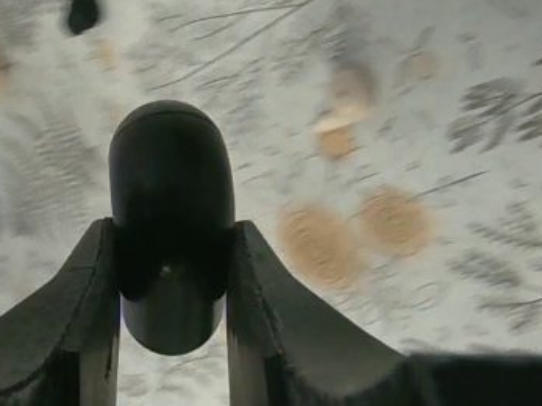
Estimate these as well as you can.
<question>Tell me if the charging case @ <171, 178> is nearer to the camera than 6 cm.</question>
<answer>no</answer>
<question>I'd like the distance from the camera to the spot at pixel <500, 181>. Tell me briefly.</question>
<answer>Relative to the camera, the spot at pixel <500, 181> sits at a depth of 23.2 cm.</answer>
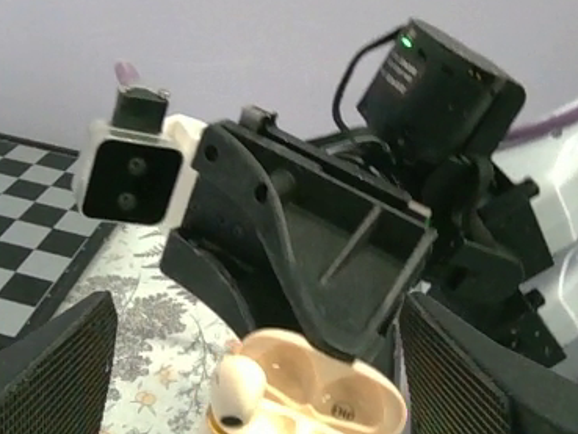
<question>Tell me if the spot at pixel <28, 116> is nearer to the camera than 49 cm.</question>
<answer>no</answer>
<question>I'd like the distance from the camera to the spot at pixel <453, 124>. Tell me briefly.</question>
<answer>Relative to the camera, the spot at pixel <453, 124> sits at a depth of 33.1 cm.</answer>
